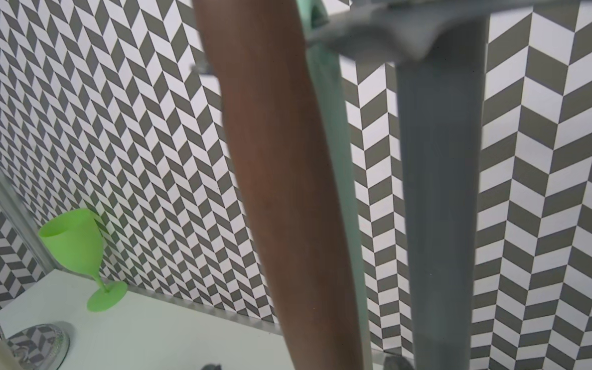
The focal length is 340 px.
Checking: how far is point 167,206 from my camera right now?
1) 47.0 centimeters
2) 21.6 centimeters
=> 1) 47.0 centimeters
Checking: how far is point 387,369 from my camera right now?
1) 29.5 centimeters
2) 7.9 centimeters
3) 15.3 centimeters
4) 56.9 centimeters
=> 2) 7.9 centimeters
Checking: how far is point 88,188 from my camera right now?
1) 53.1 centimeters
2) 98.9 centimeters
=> 1) 53.1 centimeters
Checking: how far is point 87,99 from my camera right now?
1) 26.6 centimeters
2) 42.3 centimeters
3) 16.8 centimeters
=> 2) 42.3 centimeters
